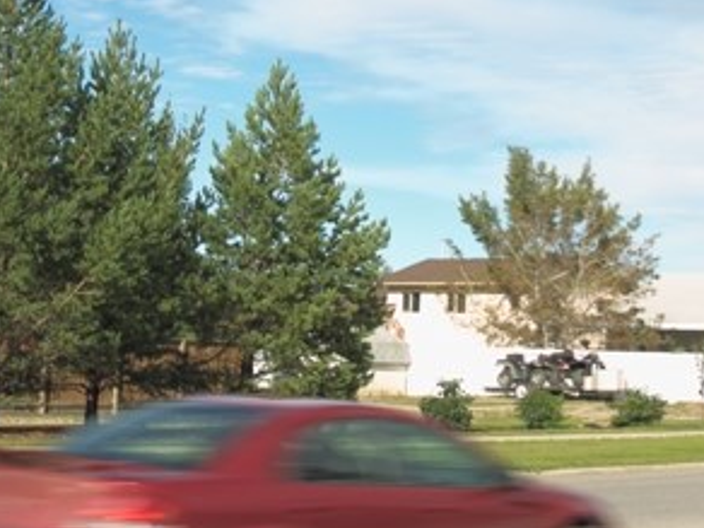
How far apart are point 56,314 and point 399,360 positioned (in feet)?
117

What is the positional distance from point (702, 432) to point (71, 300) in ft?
44.7

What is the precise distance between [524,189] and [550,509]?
177 feet

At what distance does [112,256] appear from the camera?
33.2 metres

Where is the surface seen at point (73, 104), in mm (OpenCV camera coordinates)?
(-5866, -3375, 35111)

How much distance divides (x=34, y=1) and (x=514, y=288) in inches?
1317

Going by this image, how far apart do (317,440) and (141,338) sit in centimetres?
2630

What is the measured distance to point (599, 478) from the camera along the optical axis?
23.5m

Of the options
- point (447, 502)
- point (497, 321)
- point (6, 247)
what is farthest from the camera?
point (497, 321)

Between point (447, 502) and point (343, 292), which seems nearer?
point (447, 502)

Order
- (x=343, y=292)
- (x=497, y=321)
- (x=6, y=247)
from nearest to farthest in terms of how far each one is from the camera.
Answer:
(x=6, y=247) < (x=343, y=292) < (x=497, y=321)

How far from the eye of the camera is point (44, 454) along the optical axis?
9.24 m

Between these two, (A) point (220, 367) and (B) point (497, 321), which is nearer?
(A) point (220, 367)

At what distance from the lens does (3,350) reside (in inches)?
1332

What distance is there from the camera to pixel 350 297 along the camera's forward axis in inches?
1558

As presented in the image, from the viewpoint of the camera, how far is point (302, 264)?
1534 inches

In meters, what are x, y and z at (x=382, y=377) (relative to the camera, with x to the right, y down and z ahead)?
(1.29, 4.70, 69.47)

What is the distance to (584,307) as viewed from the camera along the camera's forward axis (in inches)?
2553

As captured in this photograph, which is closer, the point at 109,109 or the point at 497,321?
the point at 109,109

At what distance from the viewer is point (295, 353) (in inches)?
1510

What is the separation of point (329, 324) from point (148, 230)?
22.1ft

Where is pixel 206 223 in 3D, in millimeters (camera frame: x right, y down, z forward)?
(-3352, -963, 38414)

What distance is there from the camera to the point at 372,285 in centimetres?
4034
